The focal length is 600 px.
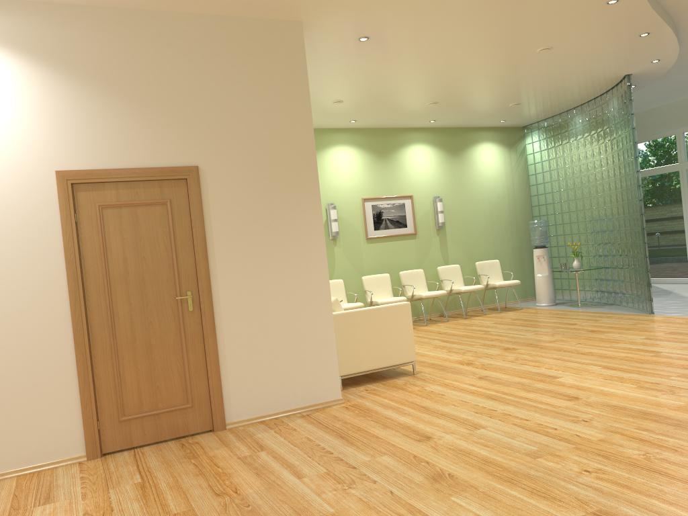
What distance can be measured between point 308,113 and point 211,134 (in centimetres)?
89

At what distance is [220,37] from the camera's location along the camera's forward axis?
4.87 metres

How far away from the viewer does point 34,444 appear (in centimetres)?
421

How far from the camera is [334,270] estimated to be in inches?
383

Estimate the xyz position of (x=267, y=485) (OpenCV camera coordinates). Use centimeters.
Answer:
(-45, 134, 351)

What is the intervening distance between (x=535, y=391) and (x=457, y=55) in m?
3.75

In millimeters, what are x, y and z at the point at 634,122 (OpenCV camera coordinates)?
(4030, -1877, 8263)

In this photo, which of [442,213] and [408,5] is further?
[442,213]

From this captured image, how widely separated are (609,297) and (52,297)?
8.49 m

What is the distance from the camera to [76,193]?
438 centimetres

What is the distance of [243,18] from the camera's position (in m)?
4.96

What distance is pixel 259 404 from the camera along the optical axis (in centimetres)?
490

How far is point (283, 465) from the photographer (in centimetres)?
381

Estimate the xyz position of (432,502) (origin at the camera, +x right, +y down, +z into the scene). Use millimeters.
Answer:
(452, 1250, 3049)

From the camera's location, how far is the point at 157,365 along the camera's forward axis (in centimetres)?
459

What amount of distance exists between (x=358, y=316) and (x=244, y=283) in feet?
4.47

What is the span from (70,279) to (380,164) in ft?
21.7

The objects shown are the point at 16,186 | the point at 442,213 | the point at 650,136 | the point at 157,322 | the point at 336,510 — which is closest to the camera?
the point at 336,510

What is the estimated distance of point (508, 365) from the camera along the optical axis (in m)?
6.05

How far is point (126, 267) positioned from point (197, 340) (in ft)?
2.59

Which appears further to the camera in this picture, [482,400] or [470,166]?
[470,166]

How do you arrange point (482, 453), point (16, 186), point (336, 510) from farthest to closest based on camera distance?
point (16, 186) > point (482, 453) > point (336, 510)

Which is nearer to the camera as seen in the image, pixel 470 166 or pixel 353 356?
pixel 353 356
